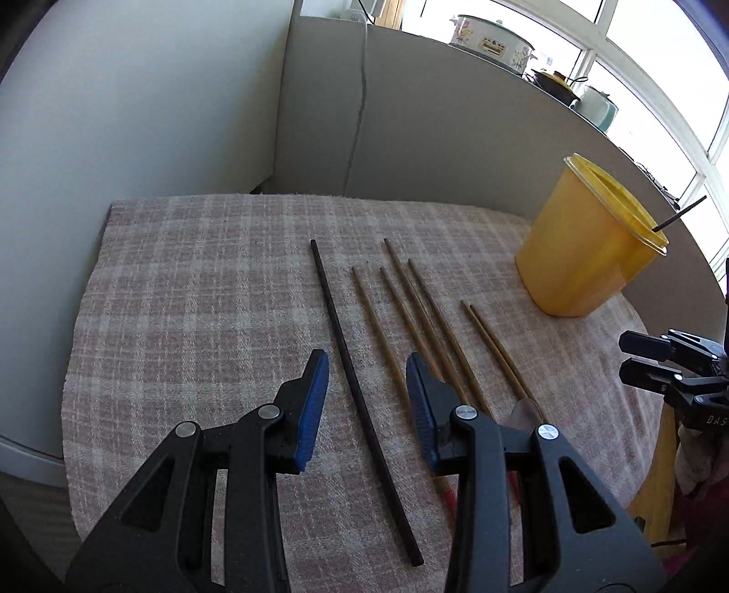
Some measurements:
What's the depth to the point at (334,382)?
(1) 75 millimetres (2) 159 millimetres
2
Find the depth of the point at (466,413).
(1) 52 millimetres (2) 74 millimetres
2
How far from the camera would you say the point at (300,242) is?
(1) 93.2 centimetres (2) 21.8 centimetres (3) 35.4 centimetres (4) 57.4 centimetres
2
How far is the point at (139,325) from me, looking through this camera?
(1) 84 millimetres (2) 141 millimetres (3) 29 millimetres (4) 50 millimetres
2
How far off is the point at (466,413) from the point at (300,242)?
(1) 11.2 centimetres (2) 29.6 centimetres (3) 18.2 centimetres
3
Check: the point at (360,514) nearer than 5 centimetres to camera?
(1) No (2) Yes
1
